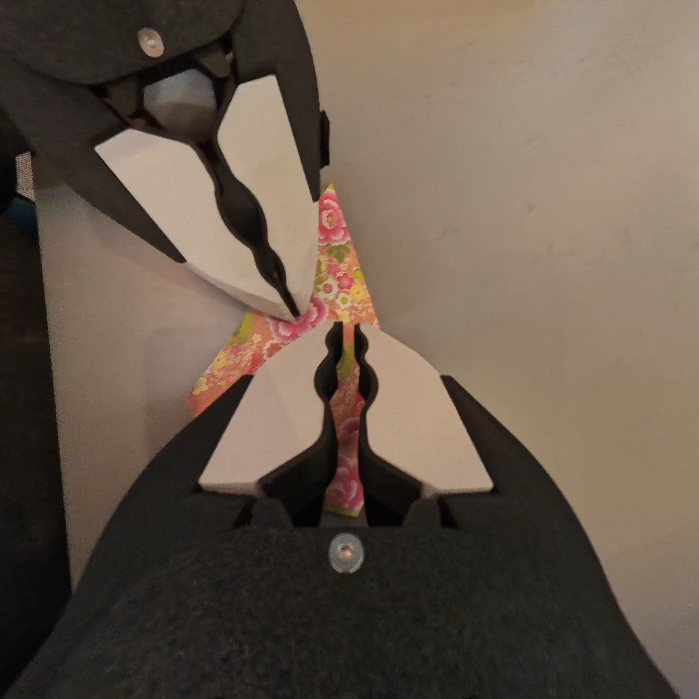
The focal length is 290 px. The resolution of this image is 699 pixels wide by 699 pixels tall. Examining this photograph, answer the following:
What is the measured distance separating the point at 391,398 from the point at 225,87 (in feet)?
0.402

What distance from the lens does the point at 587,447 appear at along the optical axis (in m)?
0.151

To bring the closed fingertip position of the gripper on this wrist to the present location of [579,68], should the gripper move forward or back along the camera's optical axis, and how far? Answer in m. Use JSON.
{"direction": "forward", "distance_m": 0.048}

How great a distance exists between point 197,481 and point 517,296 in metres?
0.173

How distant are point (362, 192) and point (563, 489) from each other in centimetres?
19.4

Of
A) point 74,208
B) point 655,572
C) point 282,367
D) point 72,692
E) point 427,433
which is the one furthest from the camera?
point 74,208

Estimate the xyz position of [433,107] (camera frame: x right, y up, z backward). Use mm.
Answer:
(53, 152, -184)

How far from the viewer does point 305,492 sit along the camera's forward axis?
70 millimetres

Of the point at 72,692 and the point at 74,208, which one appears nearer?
the point at 72,692

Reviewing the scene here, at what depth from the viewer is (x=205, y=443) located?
0.233ft

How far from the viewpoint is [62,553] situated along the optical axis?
0.144 meters

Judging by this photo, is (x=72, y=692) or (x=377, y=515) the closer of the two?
(x=72, y=692)

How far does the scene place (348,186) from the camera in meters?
0.175

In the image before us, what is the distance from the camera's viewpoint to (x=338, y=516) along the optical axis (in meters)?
0.145

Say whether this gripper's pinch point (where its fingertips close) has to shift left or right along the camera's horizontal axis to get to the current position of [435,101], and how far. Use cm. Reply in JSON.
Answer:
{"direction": "right", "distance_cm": 5.5}

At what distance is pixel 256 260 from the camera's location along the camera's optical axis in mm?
125

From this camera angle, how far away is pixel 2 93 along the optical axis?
0.261 ft

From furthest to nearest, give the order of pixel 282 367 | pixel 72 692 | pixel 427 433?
pixel 282 367
pixel 427 433
pixel 72 692

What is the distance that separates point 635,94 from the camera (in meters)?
0.188

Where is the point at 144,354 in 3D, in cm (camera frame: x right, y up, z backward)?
(-10.9, -0.2, -15.6)

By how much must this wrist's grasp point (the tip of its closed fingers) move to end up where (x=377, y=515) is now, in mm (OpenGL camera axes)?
(14, -92, -2)

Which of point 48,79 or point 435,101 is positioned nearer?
point 48,79

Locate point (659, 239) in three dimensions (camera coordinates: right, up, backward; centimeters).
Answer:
(18.1, 6.5, -17.1)

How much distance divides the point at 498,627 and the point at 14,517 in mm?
204

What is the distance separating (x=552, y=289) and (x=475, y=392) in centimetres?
7.5

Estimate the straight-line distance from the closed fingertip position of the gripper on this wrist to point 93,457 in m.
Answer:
0.143

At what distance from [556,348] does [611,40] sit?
216 millimetres
